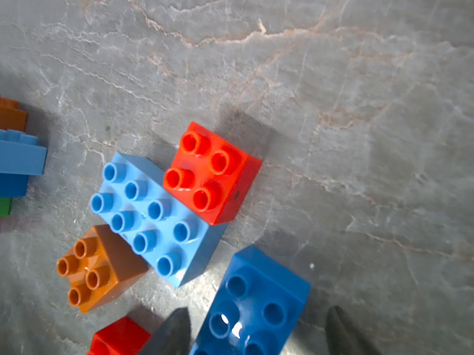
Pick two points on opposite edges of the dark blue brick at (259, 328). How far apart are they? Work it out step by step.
Physical size ≈ 3.1 cm
Edges: (210, 306), (286, 341)
Size in pixels = sqrt((286 - 210)^2 + (341 - 306)^2) = 84 px
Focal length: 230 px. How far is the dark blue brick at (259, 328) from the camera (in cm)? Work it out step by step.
Depth = focal length * physical size / size in pixels = 230 * 3.1 / 84 = 8.5 cm
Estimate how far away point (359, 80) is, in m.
0.097
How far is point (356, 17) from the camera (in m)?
0.098
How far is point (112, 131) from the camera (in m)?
0.145
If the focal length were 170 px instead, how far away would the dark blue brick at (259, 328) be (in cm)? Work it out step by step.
Depth = focal length * physical size / size in pixels = 170 * 3.1 / 84 = 6.3 cm
